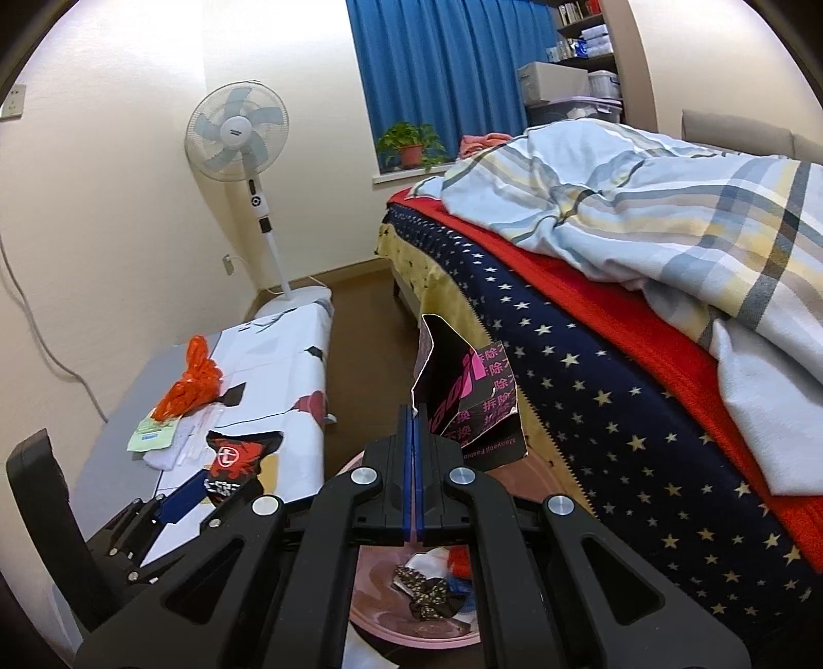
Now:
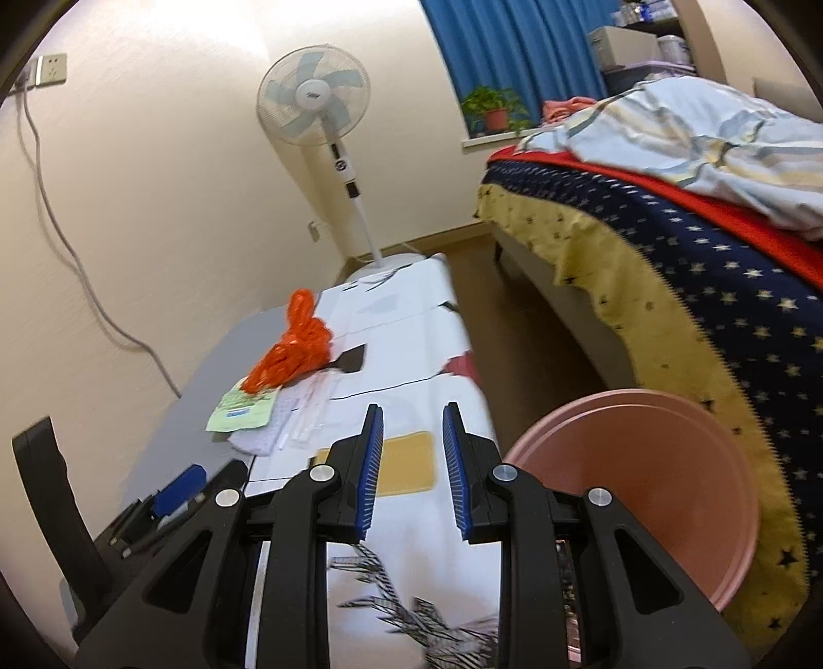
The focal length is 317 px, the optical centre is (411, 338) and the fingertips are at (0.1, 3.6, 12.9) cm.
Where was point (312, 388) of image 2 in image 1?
[203, 418]
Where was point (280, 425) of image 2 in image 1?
[179, 447]
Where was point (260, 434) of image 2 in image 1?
[165, 453]
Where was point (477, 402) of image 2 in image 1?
[312, 434]
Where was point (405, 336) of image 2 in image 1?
[274, 377]
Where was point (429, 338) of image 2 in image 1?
[291, 379]
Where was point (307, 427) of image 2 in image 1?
[198, 448]
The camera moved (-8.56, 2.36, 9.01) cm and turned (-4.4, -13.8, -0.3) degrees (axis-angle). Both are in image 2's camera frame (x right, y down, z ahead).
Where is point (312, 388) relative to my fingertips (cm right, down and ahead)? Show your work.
Same point in image 1: (203, 418)
Lens distortion: too large to triangulate
Estimated depth: about 35.8 cm
Right of the camera: about -11.6 cm
Down from the camera: about 5.9 cm
Offset = (right, down, depth) - fingertips = (-11.6, 5.9, 35.8) - (0.1, 3.6, 12.9) = (-11.7, 2.3, 22.9) cm
Would the fingertips close on that exact spot? no
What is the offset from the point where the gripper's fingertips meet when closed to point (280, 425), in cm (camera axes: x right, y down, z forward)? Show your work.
Same point in image 1: (179, 447)
Lens distortion: too large to triangulate
Estimated depth: about 31.8 cm
Right of the camera: about -14.4 cm
Down from the camera: about 9.6 cm
Offset = (right, down, depth) - fingertips = (-14.4, 9.6, 31.8) - (0.1, 3.6, 12.9) = (-14.5, 6.0, 18.9) cm
Would the fingertips close on that exact spot? no
